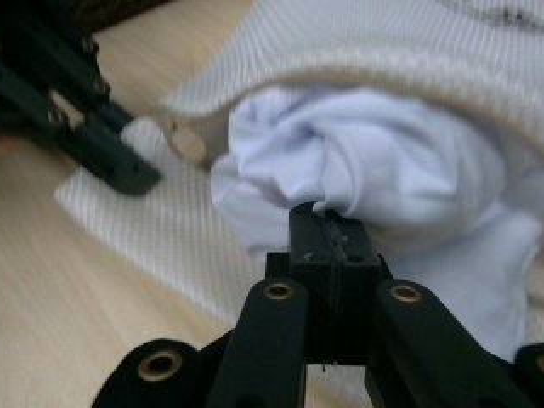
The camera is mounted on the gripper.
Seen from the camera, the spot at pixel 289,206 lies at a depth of 10.8 centimetres.
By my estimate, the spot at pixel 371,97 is 9.5 centimetres from the camera.
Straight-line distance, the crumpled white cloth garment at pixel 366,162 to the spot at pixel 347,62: 2.8 centimetres.
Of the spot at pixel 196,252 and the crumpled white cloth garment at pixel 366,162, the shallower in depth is the crumpled white cloth garment at pixel 366,162.
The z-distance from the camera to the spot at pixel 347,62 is 9.6 centimetres.
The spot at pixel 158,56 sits 28.5 centimetres from the camera.
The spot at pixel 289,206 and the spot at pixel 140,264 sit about 9.7 centimetres from each other.
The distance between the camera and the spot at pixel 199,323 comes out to 16.6 centimetres.
